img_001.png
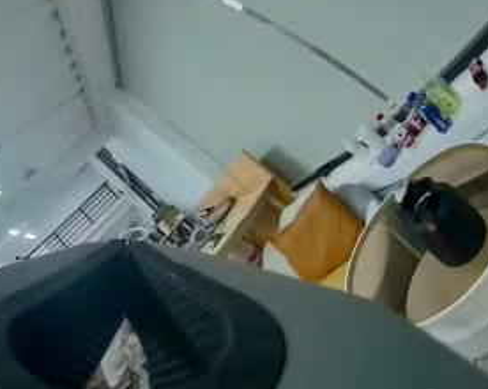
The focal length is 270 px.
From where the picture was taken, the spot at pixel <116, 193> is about 5.1 m away.
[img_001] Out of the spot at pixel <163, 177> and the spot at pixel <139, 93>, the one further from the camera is the spot at pixel <163, 177>.
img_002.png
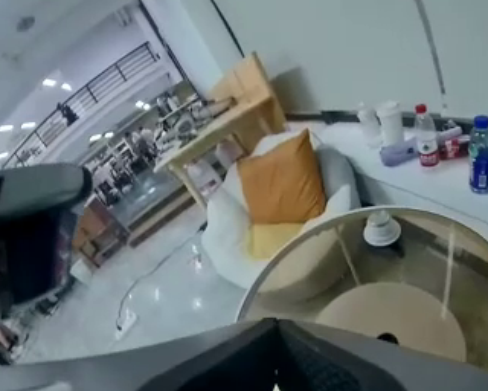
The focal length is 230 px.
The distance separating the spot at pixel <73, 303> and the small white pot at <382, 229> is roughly 3.6 m.
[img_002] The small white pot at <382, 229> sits 0.4 m from the camera.
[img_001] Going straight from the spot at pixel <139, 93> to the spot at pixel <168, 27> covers 1.2 m.
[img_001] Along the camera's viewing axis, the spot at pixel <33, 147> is 2.4 m out.
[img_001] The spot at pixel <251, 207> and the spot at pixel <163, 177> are 2.2 m apart.
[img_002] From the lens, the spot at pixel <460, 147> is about 0.5 m away.
